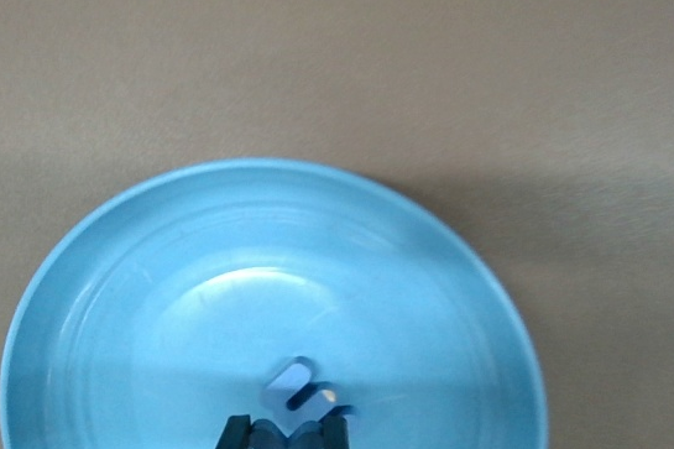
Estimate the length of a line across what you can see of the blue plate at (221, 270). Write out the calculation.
Actual size ≈ 18.3 cm
Edges: (9, 331), (532, 347)
Size in pixels = √((532 − 9)² + (347 − 331)²) = 523 px
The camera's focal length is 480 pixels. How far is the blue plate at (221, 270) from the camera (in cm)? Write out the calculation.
Distance from the camera = focal length × actual size ÷ size in pixels = 480 × 18.3 ÷ 523 = 16.8 cm
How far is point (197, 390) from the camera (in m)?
0.193
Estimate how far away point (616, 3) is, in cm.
16.2
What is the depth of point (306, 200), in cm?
16.8
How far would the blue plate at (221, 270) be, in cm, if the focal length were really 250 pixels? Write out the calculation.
Distance from the camera = focal length × actual size ÷ size in pixels = 250 × 18.3 ÷ 523 = 8.7 cm
